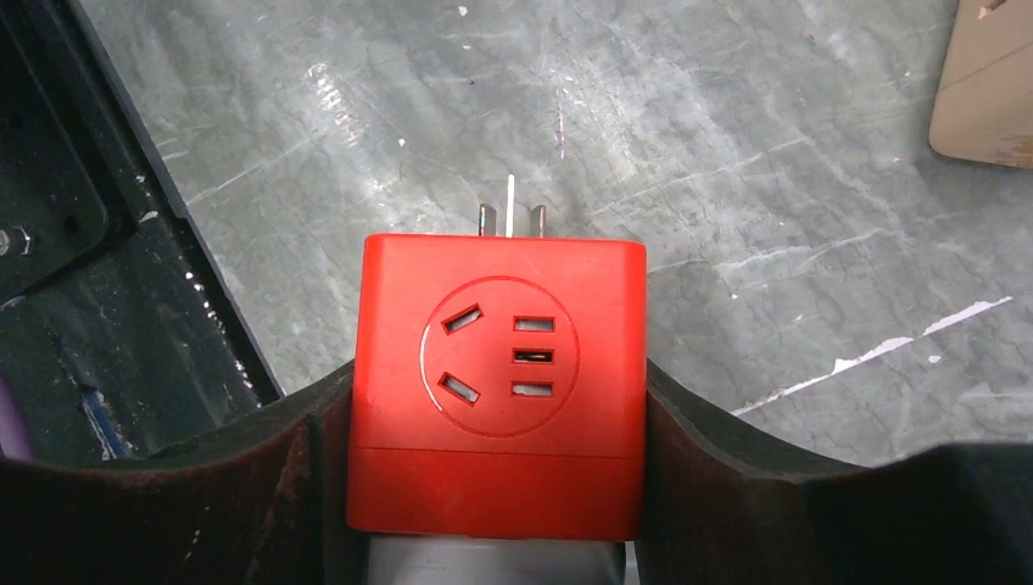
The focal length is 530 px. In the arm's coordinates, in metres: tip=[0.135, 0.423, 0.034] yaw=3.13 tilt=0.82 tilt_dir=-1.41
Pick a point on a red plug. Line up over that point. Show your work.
Red plug: pixel (496, 451)
Going straight down, the gripper lands at: (505, 356)
Offset right in the picture ≈ 0.009 m
Offset up in the picture ≈ -0.009 m
Picture right, in the arm's axes = (cos(yaw), sin(yaw)) = (cos(3.13), sin(3.13)) = (-1.000, 0.012)
Picture up, in the arm's axes = (-sin(yaw), cos(yaw)) = (-0.012, -1.000)
Move = offset right × picture right + offset up × picture up = 0.009 × (-1.000, 0.012) + (-0.009) × (-0.012, -1.000) = (-0.009, 0.009) m
Goal = tip + move = (0.135, 0.423) + (-0.009, 0.009) = (0.126, 0.432) m
Length of the move = √((-0.009)² + 0.009²) = 0.013 m
Lined up already (within 0.02 m)? 0.013 < 0.02, so yes
